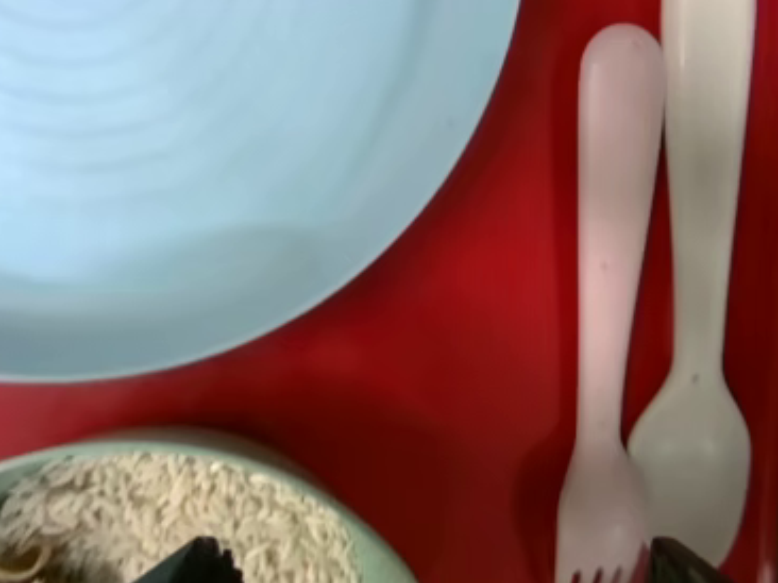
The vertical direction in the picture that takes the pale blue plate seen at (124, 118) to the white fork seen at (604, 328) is down.
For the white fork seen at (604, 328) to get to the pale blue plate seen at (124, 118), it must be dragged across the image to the left.
